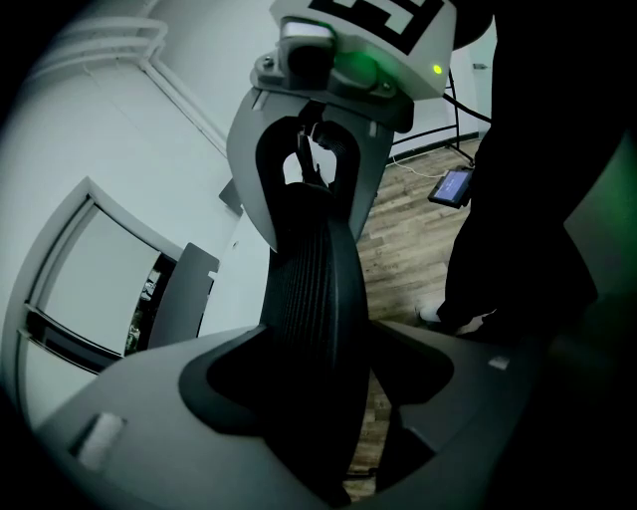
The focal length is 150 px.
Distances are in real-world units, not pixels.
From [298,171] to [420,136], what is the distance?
5.557 feet

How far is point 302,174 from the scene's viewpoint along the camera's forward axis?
102.4cm

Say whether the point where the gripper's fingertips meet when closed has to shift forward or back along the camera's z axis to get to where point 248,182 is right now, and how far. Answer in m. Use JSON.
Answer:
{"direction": "back", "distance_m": 0.022}

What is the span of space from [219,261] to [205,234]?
0.238 metres

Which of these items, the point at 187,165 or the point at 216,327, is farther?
the point at 187,165

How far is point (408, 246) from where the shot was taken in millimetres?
1115

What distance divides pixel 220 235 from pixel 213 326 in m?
0.688

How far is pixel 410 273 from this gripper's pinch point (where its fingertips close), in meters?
1.136

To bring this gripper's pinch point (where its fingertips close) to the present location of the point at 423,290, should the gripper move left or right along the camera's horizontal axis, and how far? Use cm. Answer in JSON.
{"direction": "right", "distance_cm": 73.2}

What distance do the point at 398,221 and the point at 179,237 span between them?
1.717 meters

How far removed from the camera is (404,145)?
1.518m

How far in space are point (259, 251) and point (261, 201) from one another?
70.6cm

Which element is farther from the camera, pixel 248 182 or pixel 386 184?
pixel 386 184

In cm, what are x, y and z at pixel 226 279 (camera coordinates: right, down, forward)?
(-52.1, 15.5, 78.2)

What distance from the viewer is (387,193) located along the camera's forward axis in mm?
1511

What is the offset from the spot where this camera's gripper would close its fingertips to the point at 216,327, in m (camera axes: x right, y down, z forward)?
(-0.502, 0.315, 0.503)

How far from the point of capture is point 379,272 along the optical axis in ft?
3.751

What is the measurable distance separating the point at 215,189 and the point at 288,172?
648mm

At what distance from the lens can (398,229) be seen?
1.236 meters

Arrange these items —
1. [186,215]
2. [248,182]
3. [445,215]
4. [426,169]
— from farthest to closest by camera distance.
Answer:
[426,169], [445,215], [186,215], [248,182]

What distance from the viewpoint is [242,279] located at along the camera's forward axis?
0.700m

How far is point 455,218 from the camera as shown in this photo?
98.3 cm

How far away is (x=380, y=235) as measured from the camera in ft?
4.280

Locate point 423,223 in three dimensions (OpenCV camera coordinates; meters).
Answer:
(0.925, -0.251, 1.133)

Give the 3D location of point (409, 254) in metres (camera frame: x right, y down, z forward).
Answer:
(0.734, 0.016, 1.080)

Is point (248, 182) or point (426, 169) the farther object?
point (426, 169)

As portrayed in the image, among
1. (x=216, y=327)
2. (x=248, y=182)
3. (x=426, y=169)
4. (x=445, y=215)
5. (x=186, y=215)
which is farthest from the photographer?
(x=426, y=169)
